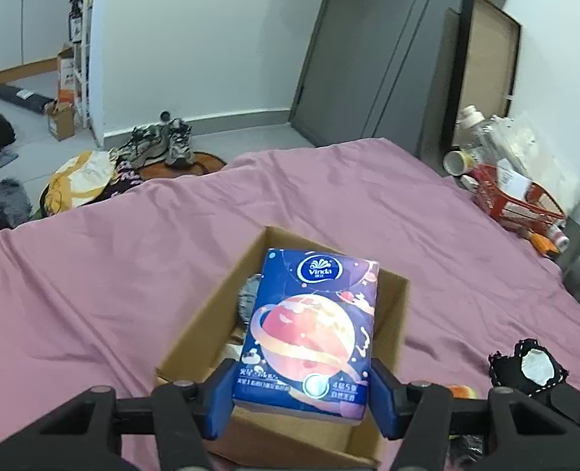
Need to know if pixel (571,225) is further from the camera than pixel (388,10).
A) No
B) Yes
A
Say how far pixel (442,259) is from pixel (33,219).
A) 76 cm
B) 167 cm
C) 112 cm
C
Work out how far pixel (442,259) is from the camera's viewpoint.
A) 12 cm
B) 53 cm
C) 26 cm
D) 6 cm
B
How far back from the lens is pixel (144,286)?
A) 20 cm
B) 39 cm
B
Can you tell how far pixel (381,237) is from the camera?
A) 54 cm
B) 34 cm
A
